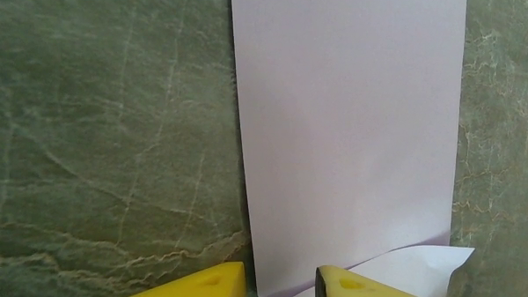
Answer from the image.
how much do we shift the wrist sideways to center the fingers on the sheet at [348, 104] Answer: About 21 millimetres right.
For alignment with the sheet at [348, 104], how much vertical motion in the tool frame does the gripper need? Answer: Around 39 millimetres up, I think.
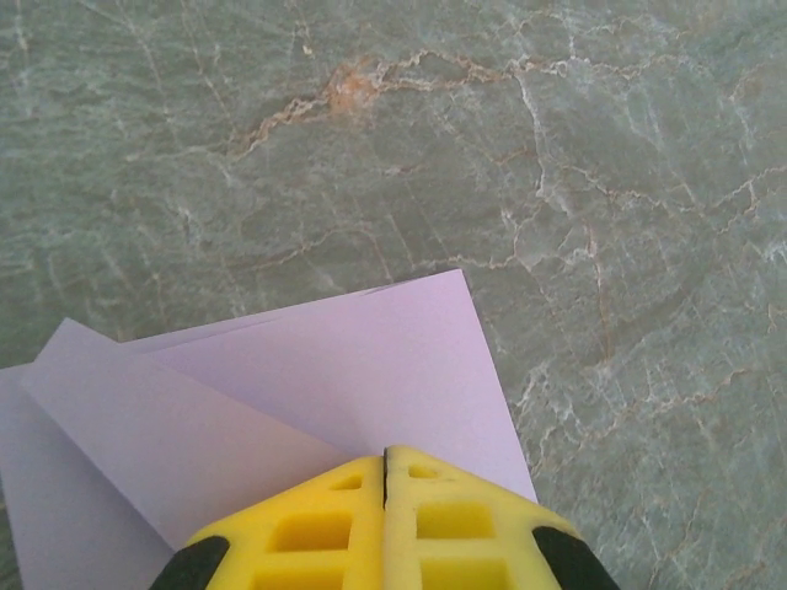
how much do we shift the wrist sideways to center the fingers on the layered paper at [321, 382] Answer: About 14 millimetres left.
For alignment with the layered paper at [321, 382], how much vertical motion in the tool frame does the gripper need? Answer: Around 15 millimetres up, I think.
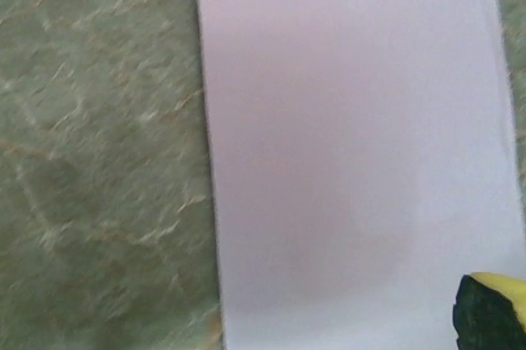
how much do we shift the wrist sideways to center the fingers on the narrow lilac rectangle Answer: About 45 millimetres right.
